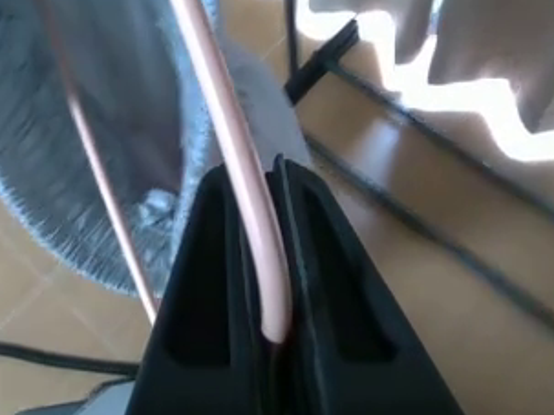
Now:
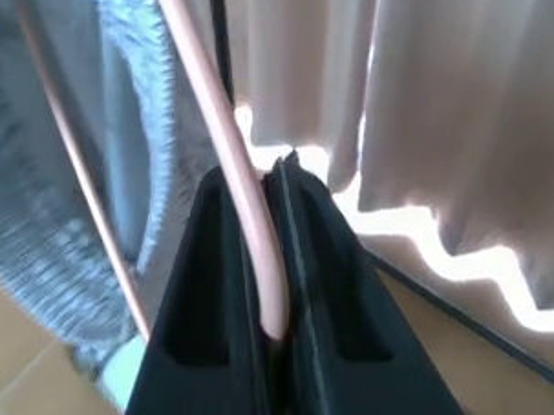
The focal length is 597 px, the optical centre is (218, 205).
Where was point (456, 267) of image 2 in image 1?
[529, 147]
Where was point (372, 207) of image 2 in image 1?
[442, 79]
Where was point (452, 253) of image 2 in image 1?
[532, 129]
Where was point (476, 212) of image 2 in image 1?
out of view
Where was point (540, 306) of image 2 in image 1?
out of view
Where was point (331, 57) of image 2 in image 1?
out of view
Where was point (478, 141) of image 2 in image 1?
out of view
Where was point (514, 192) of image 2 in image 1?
out of view
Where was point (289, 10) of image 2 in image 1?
out of view
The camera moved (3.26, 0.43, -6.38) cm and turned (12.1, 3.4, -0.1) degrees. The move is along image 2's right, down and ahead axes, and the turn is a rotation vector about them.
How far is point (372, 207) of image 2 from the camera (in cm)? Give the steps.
Match in image 1: (442, 79)
Lens distortion: small
Corrected for the turn = (442, 79) rotated by (-12.1, -3.4, 0.1) degrees = (398, 208)
Parallax in x = 398 − 372 = 26 px
Pixels from centre = 398 − 218 = 180 px
Depth = (focal length × move right − pixels from centre × move ahead) / parallax = (597 × 3.26 − 180 × (-6.38)) / 26 = (1946.22 − (-1148.4)) / 26 = 3094.62 / 26 = 119.0 cm
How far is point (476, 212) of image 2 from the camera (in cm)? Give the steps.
Match in image 1: out of view, so can't triangulate
Estimated depth ≈ 103.1 cm
